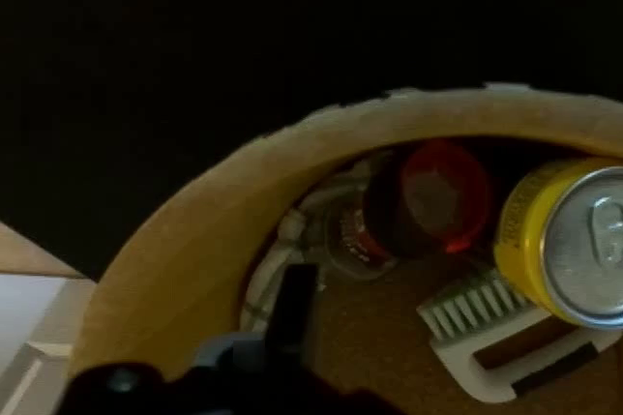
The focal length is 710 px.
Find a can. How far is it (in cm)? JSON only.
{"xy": [595, 222], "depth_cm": 22.8}
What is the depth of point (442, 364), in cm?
36.8
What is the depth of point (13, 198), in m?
0.400
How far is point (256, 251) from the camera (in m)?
0.342
